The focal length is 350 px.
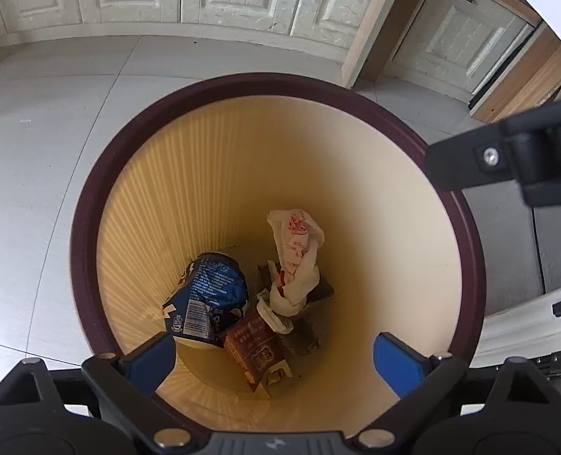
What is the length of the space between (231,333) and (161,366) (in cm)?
23.3

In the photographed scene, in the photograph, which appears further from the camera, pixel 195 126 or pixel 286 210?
pixel 286 210

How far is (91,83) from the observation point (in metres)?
0.84

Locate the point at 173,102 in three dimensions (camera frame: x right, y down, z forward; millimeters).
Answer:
(-67, -80, 202)

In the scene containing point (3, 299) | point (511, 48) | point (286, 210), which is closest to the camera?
point (286, 210)

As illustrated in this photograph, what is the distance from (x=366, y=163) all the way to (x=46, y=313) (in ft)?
2.16

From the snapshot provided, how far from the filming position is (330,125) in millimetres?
255

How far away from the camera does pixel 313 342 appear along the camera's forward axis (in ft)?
1.25

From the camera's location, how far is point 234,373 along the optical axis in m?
0.35

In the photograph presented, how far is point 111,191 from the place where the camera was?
0.18 meters

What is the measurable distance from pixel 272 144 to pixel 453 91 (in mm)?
1122

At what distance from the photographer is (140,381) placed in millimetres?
102

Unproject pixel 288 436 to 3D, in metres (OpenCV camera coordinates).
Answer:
(0.002, 0.040, 0.058)

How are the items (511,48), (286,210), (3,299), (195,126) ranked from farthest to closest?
(511,48) → (3,299) → (286,210) → (195,126)

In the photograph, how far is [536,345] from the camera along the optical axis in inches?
13.19

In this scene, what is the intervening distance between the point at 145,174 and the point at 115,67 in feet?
2.95

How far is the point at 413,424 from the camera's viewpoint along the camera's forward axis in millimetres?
61

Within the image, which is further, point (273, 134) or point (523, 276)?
point (523, 276)

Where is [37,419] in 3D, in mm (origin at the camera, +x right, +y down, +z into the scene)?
(-53, 40, 52)

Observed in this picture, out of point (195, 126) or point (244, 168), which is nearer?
point (195, 126)

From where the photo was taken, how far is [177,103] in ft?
0.67

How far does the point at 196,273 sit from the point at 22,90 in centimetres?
96.3

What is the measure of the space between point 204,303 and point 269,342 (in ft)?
0.27
